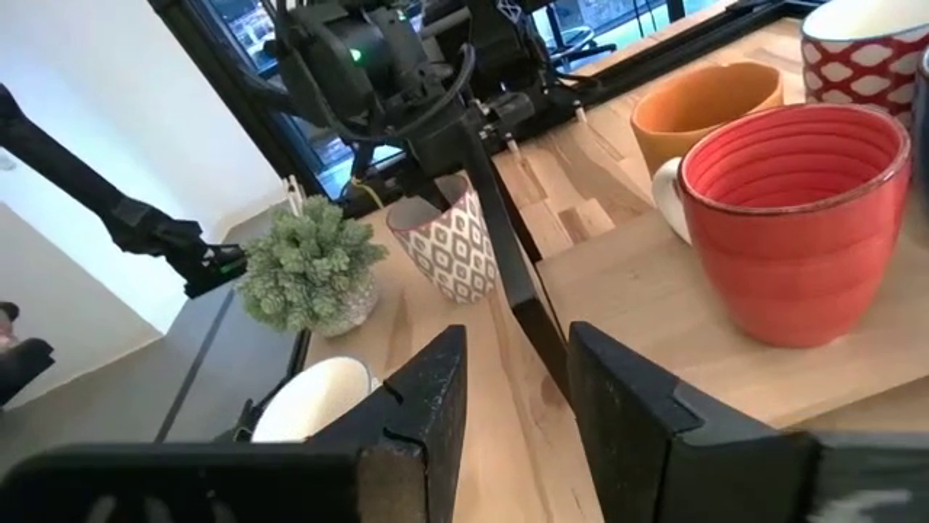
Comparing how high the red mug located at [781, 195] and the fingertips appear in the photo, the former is higher.
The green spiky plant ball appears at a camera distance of 44.8 cm.
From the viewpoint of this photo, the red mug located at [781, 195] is 25.2 cm away.
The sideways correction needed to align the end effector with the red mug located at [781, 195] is 15.6 cm right.
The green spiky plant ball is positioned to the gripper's left.
